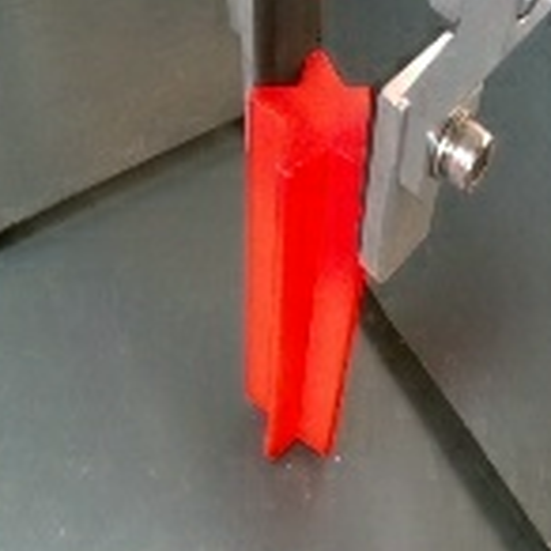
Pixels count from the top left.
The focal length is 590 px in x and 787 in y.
How far into the scene is pixel [288, 390], counting from the camera? [cm]
Answer: Estimated at 19.0cm.
Please compute the straight-line distance between pixel [35, 364] and pixel [288, 390]. [cm]
Answer: approx 10.1cm
Determine the distance from pixel [122, 341] to pixel [435, 515]. [cm]
Answer: It's about 12.7cm.
